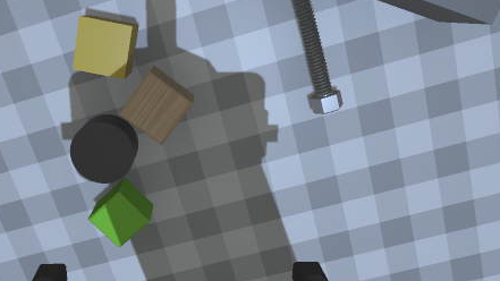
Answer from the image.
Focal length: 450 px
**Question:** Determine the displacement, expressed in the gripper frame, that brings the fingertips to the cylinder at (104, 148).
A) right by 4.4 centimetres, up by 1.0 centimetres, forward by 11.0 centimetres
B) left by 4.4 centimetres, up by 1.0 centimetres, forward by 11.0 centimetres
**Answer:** B

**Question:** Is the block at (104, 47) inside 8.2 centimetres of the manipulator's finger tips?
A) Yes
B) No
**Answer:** B

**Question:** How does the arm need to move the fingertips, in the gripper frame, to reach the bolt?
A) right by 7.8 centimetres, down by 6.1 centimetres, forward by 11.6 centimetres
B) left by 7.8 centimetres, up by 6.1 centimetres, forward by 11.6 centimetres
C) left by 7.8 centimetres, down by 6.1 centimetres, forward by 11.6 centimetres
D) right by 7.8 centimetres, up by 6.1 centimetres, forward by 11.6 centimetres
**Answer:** D

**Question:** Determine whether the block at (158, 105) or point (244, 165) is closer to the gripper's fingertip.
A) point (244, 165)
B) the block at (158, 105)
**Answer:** B

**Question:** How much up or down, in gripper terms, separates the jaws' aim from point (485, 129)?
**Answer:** Up by 1.7 centimetres.

